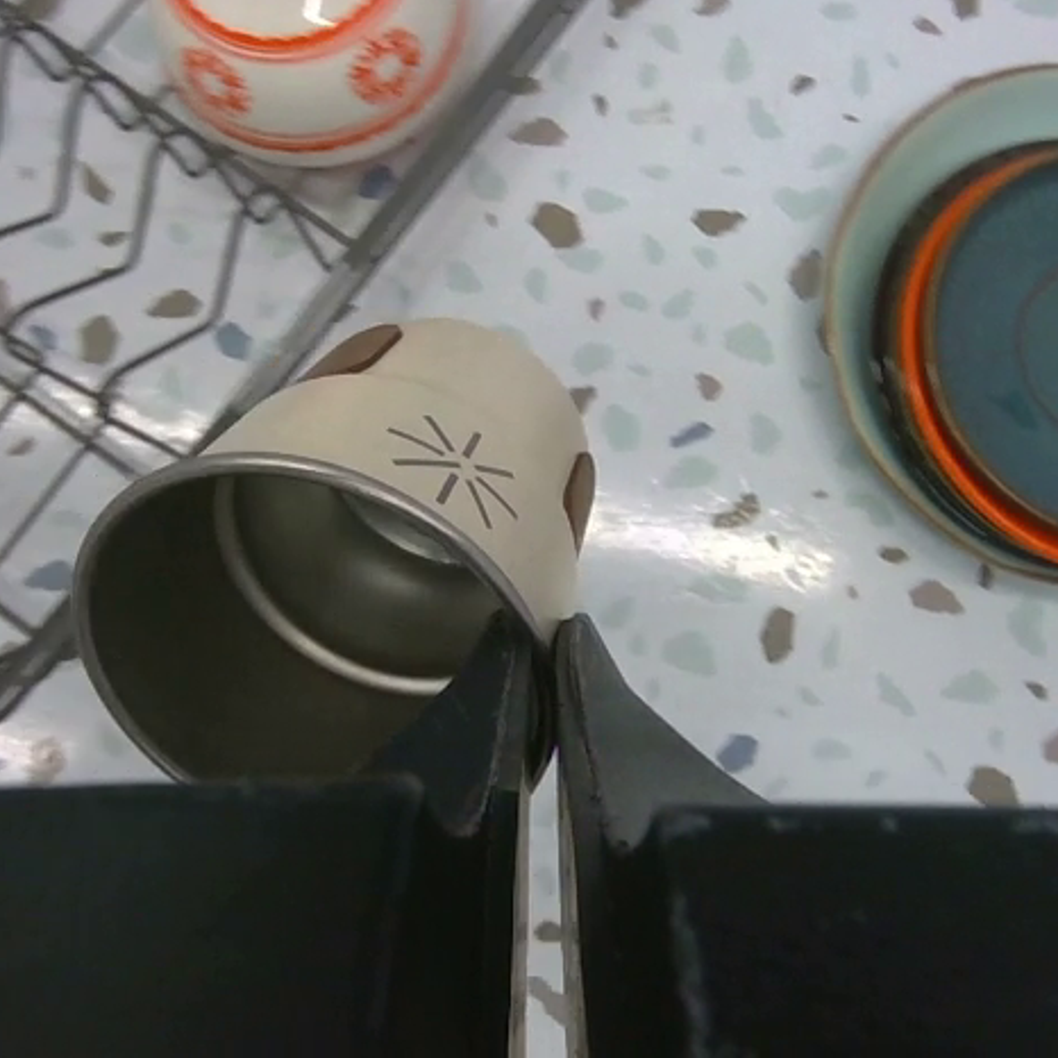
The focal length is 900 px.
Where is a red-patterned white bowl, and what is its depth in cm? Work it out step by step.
Location: (298, 64)
Endpoints: (166, 66), (457, 66)
Span in pixels = 457 - 166 = 291 px
Actual span: about 9.6 cm
Distance = focal length * actual span / span in pixels = 900 * 9.6 / 291 = 29.7 cm
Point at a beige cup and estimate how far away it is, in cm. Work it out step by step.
Location: (294, 582)
Endpoints: (112, 708), (573, 408)
Span in pixels = sqrt((573 - 112)^2 + (708 - 408)^2) = 550 px
Actual span: about 10.1 cm
Distance = focal length * actual span / span in pixels = 900 * 10.1 / 550 = 16.5 cm
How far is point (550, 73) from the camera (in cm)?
34.7
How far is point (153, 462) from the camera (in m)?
0.325
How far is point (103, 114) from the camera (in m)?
0.338
